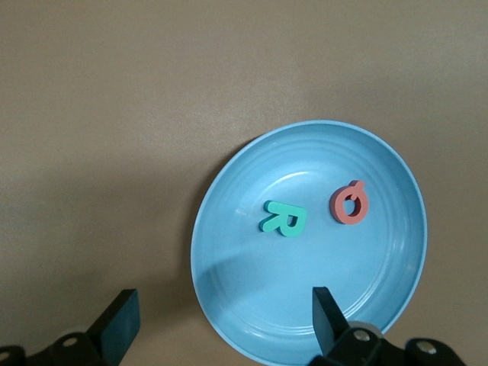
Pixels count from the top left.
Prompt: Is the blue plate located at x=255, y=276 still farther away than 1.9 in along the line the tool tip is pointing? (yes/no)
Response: Yes

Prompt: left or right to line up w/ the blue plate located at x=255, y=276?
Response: Right

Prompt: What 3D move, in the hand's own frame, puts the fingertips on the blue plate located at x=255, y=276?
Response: 0.8 in right / 0.9 in down / 2.9 in forward

